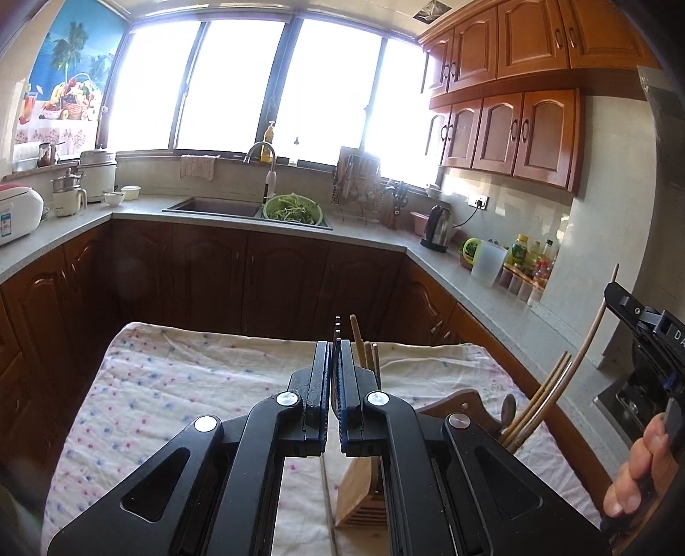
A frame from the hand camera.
Please compare the wooden utensil holder at (358, 488) and the floral cloth at (180, 385) and say which is nearer to the camera. Tell me briefly. -> The wooden utensil holder.
distance from the green colander at (292, 210) to the grey counter at (364, 240)? Tell me briefly. -> roughly 0.415 meters
How far into the scene is the grey counter at (364, 240), counting from the camera? Tell me briefly. -> Roughly 1.157 meters.
Is the kettle at (439, 227) farther from the camera than pixel (312, 127)? -> no
Give me the range from the camera to the green colander at (292, 210). Tell me briefly. -> I'd estimate 1.307 meters.
Need depth of pixel (233, 316) from the camera. Tell me briefly. -> Approximately 1.216 meters.
Which is at less depth: pixel (165, 323) or pixel (182, 230)? Tell me briefly. -> Going with pixel (182, 230).
